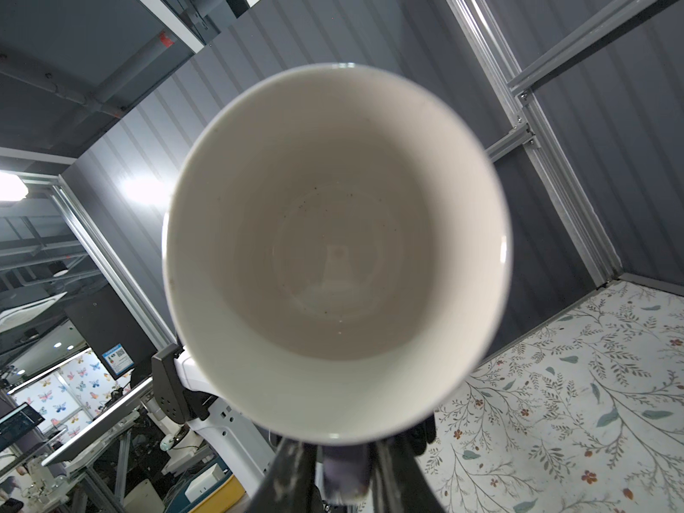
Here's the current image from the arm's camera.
Q1. What is the distance between the camera and the point at (303,480)? Measure in millimeters.
A1. Around 65 millimeters.

Q2. The point at (501,127) further away than the point at (48,103)?
A2. No.

Q3. Ranking the point at (137,42) and the point at (541,387) by distance from the camera, which comes out farther?
A3. The point at (137,42).

Q4. The point at (48,103) and the point at (501,127): distance? Measure in millimeters.
A4. Around 3055 millimeters.

Q5. Is the point at (645,472) at less than 180 millimeters from the camera?
A5. No.

Q6. Could you work out the distance between the point at (645,472) and the point at (631,222)? Measure in millimeters.
A6. Around 433 millimeters.

